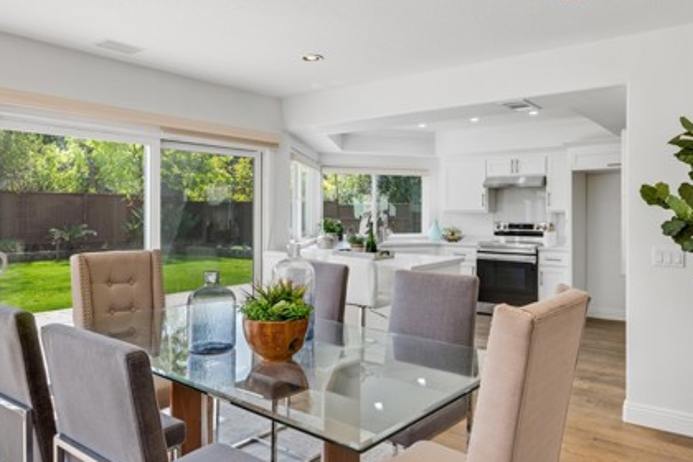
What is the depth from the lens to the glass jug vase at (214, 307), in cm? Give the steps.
Opposite edges: (211, 270), (211, 355)
Physical size parallel to the image plane ≈ 39.3 cm
Size in the image = 355 − 270 = 85 px
Focal length ≈ 540 px
Distance from the camera = focal length × physical size / size in the image = 540 × 39.3 / 85 = 249.7 cm
